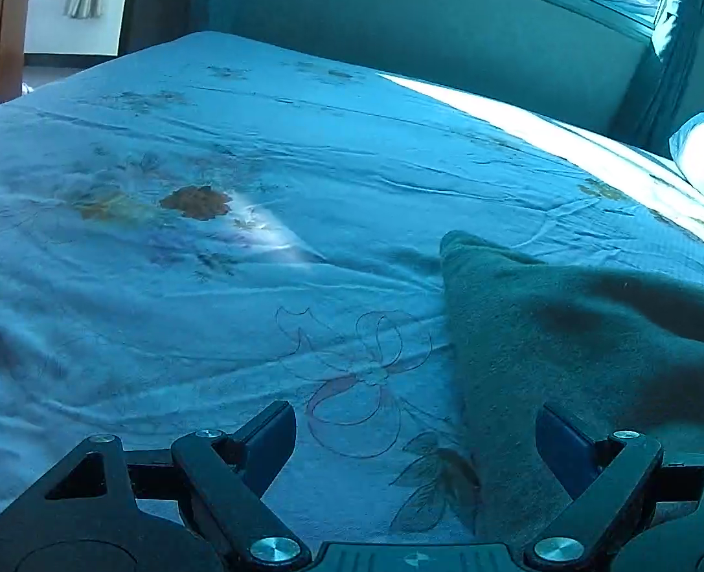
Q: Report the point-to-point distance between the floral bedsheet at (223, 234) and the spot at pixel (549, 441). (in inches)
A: 11.5 in
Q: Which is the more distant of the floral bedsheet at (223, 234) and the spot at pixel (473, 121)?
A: the spot at pixel (473, 121)
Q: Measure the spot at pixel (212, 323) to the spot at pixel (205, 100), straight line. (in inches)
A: 18.9 in
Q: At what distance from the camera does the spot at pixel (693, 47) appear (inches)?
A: 53.0 in
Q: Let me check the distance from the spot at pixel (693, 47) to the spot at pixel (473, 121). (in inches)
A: 51.9 in
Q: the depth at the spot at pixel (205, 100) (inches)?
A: 25.0 in
